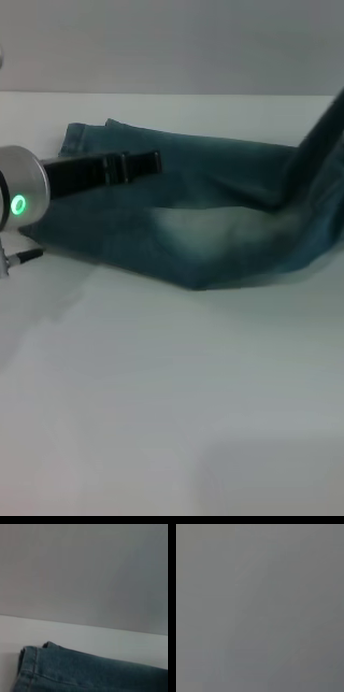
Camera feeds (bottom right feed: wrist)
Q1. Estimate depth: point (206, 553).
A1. 37.8 cm

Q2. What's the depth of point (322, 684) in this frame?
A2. 41.0 cm

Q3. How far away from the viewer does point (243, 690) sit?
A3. 43.7 cm

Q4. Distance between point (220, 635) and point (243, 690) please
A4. 8.8 cm

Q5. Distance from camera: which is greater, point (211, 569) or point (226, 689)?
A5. point (226, 689)

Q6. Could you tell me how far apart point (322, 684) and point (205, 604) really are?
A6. 18.5 cm

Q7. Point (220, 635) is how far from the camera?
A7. 41.6 cm

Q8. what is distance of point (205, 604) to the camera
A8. 40.3 cm

